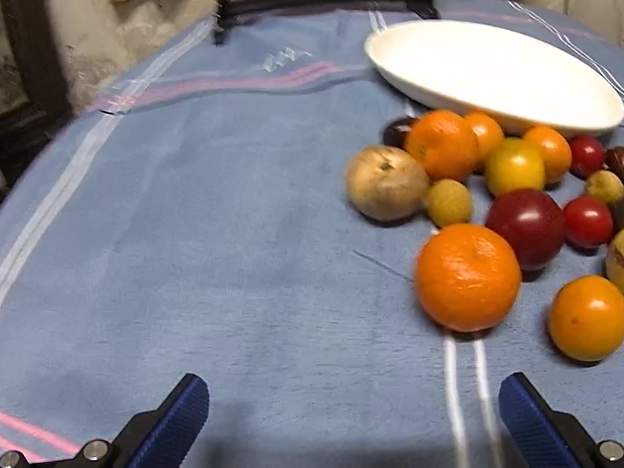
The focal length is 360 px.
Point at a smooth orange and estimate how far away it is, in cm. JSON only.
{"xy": [467, 270], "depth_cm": 13.1}
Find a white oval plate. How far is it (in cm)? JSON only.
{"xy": [463, 66], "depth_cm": 31.5}
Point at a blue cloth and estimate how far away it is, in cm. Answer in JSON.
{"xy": [183, 231], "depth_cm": 19.4}
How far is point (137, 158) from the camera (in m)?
0.25
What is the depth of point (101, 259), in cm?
18.5
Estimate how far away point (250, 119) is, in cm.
26.4
